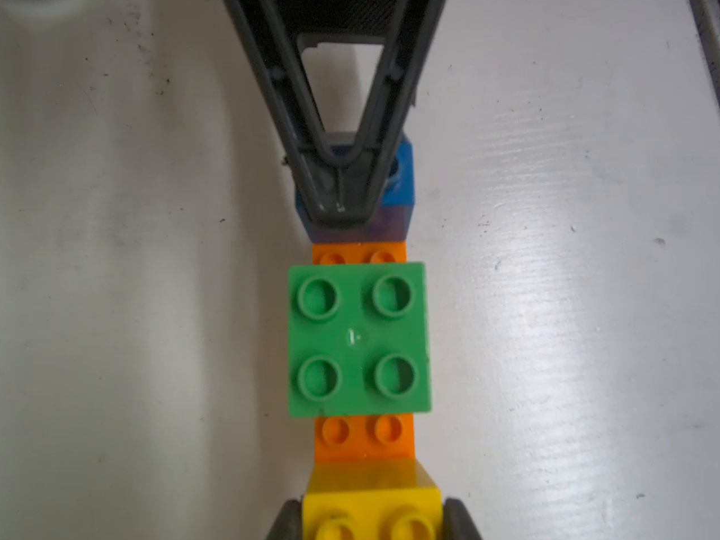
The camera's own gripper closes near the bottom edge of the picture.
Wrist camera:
[request] Up or down, and how much, to bring the fingers in line with the square green four-stud plastic brick at x=360, y=338 in the wrist camera picture? Round it.
[reply] Up by 4 cm.
